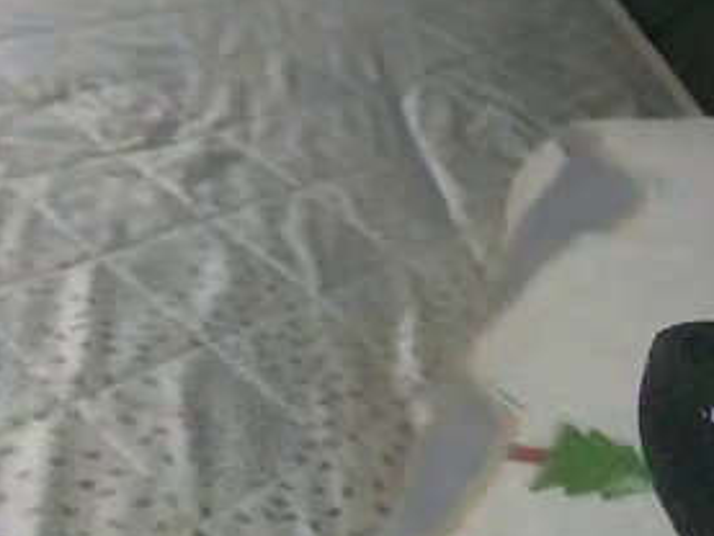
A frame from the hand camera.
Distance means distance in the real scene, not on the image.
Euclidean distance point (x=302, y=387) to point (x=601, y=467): 0.219 m
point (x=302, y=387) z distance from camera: 0.580 m
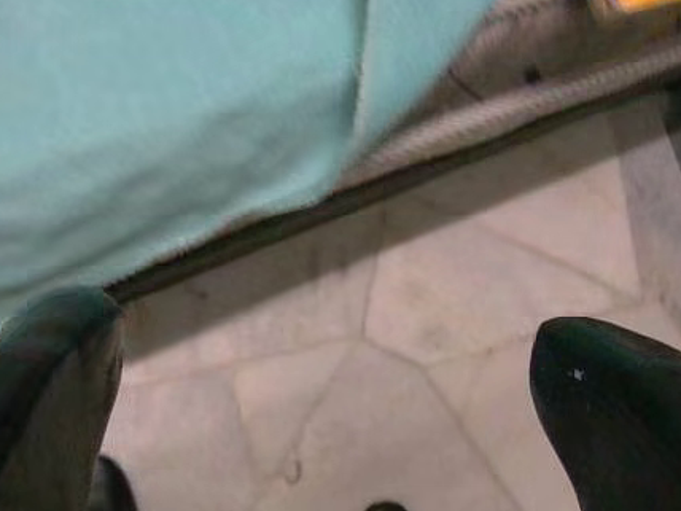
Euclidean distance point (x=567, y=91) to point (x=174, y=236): 0.221 m
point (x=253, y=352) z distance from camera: 0.658 m
